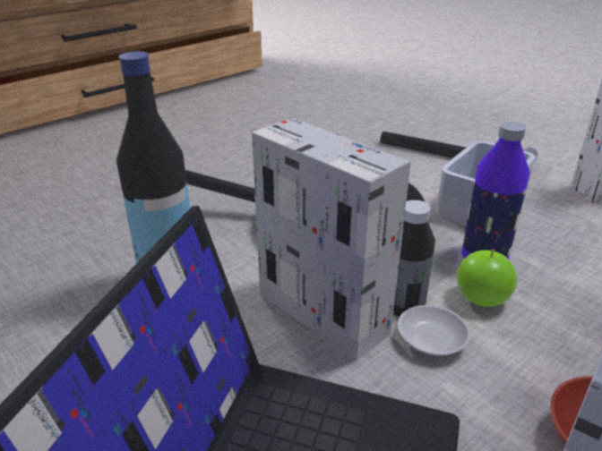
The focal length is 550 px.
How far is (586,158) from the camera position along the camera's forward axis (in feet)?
2.980

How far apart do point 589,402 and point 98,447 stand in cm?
32.0

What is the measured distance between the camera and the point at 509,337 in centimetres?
64.5

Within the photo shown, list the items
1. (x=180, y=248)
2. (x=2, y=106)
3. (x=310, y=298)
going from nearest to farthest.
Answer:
(x=180, y=248), (x=310, y=298), (x=2, y=106)

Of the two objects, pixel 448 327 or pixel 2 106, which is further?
pixel 2 106

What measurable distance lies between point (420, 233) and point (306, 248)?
0.130 metres

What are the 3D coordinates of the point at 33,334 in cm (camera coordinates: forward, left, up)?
(64.5, 31.8, -13.0)

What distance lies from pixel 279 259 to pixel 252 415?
184mm

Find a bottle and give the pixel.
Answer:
[498,194]

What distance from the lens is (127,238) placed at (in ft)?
2.688

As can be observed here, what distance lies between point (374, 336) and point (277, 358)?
0.112m

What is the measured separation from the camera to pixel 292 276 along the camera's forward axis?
0.640 meters

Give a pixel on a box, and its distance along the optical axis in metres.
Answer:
(329, 231), 0.560 metres

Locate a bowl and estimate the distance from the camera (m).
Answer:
(434, 330), 0.649 m

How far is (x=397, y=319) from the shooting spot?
67.0cm

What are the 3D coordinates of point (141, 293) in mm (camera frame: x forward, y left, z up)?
(424, 124, -53)

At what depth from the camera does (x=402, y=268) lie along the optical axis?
0.638 metres

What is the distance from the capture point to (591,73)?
4.879 feet

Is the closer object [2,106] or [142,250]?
[142,250]

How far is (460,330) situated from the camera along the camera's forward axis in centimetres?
63.9
